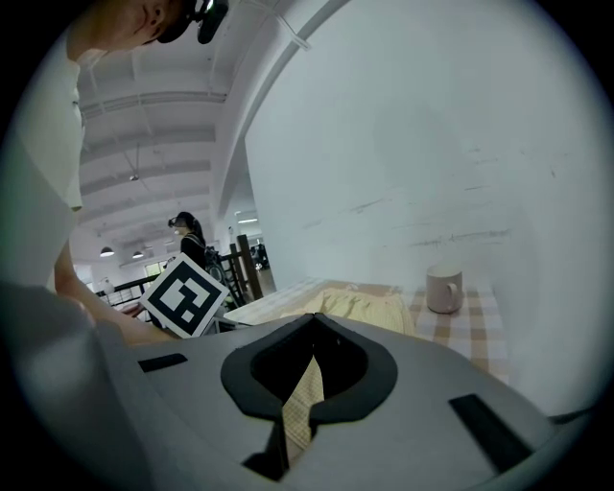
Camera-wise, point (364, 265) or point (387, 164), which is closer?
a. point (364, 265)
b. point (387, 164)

b

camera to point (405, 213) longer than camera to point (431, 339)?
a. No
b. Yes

b

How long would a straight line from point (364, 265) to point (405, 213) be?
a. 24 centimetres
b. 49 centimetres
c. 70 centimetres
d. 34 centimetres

a

